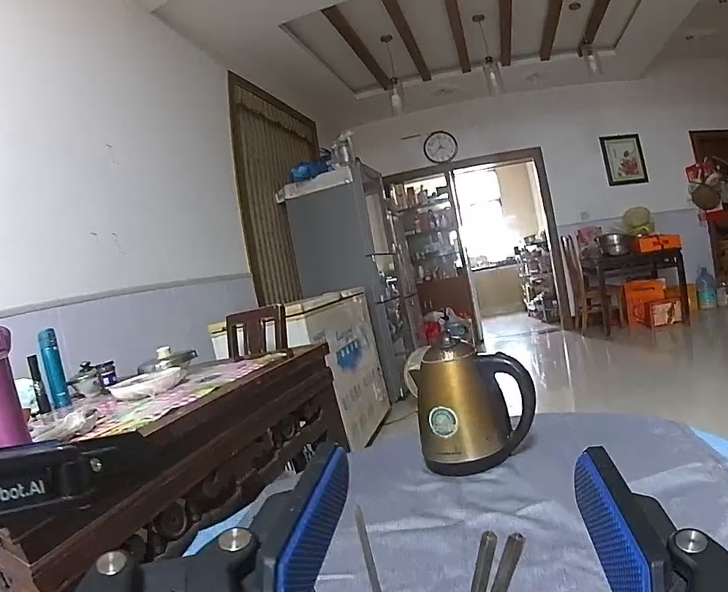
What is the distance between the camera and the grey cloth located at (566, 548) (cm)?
41.4
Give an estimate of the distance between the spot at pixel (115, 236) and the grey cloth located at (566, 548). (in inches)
77.1
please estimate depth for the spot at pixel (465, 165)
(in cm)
462.4
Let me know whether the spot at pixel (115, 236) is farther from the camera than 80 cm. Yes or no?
yes
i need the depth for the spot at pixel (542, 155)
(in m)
4.365
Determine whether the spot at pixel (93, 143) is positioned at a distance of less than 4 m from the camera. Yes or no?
yes
